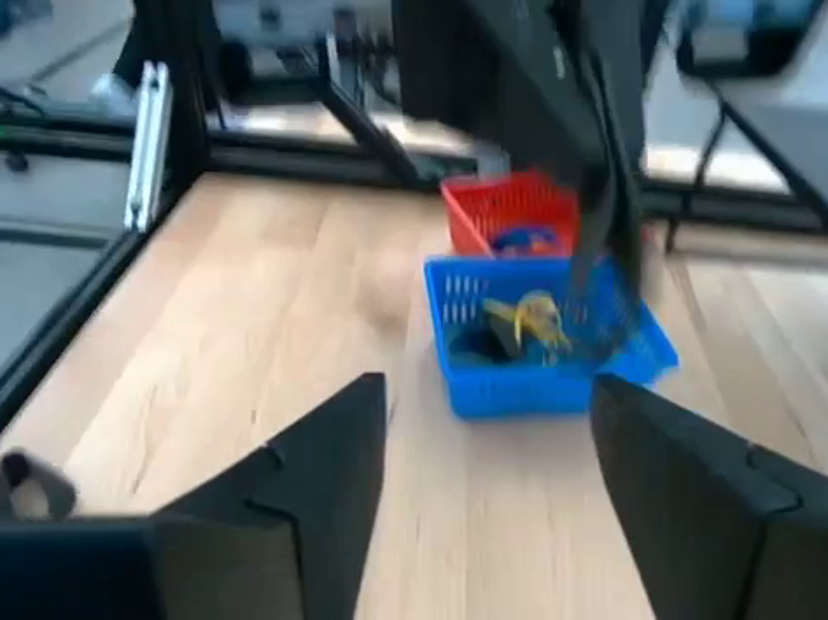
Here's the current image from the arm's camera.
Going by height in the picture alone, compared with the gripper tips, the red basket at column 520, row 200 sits higher.
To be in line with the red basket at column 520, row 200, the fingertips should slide 6.1 cm to the right.
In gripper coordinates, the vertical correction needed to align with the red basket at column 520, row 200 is 4.3 cm down.
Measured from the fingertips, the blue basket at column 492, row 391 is 24.9 cm away.
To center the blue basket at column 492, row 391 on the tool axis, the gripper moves 1.9 cm to the right and 12.1 cm down.
